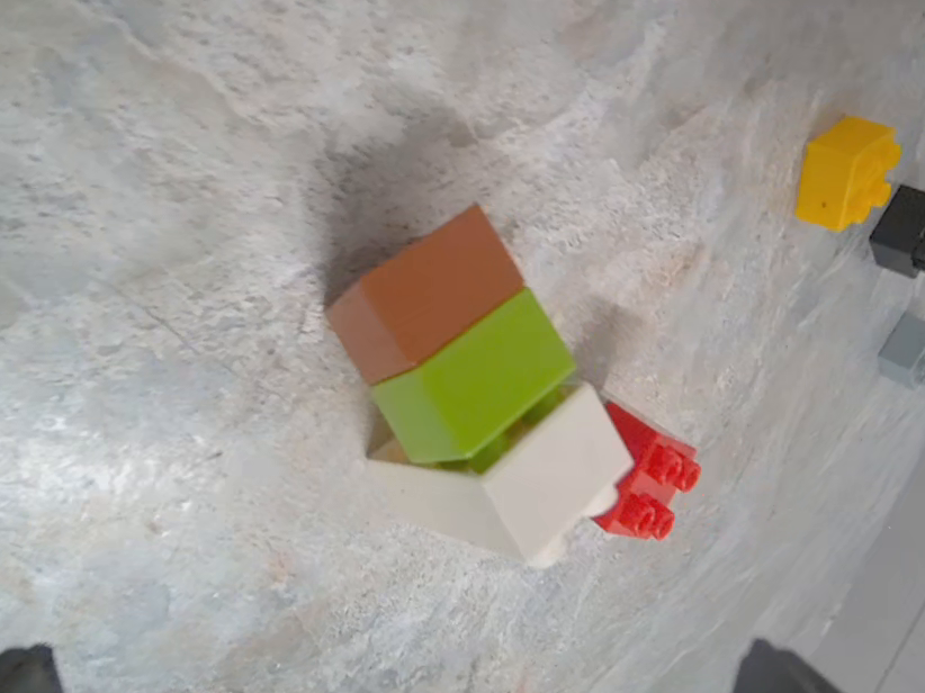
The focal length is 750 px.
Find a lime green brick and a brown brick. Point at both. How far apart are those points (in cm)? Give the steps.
Lime green brick: at (466, 395), depth ≈ 14.3 cm
Brown brick: at (450, 278), depth ≈ 14.7 cm
Offset in the image plane ≈ 2.1 cm
Depth offset = 14.7 - 14.3 = 0.4 cm
Straight-line distance = √(offset in the image plane² + depth offset²) = √(2.1² + 0.4²) = 2.1 cm
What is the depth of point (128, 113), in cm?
12.5
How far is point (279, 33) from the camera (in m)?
0.137
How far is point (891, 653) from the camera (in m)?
0.698
